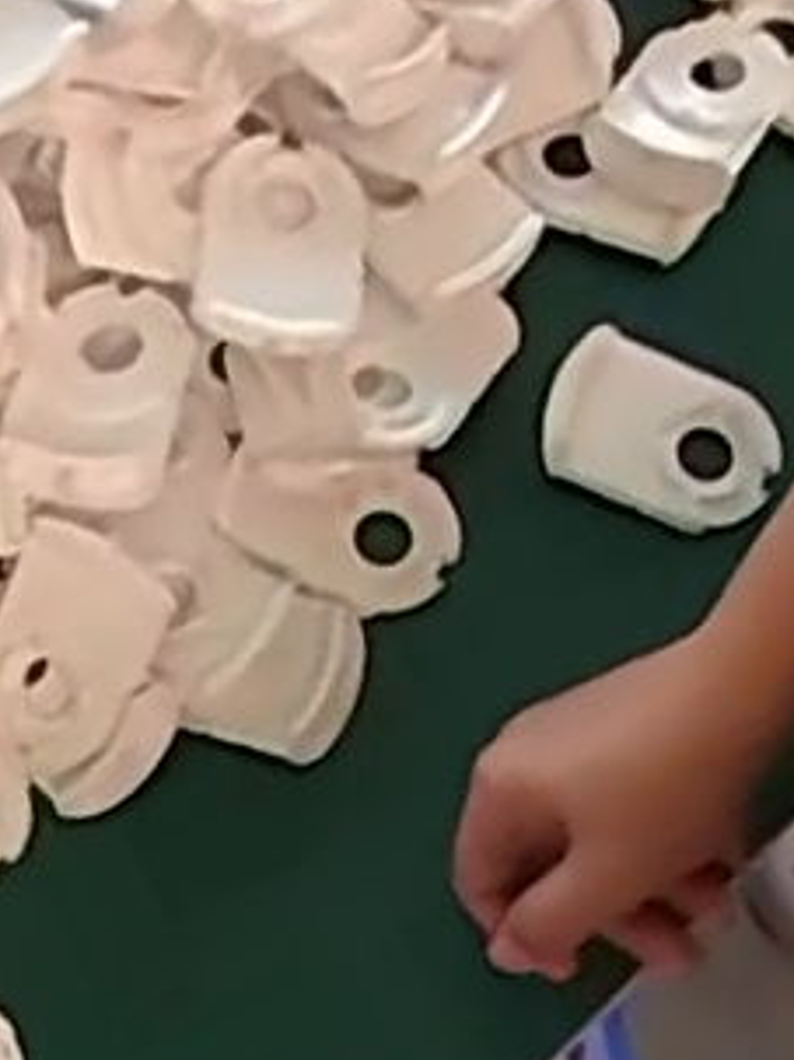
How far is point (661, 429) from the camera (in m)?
0.71
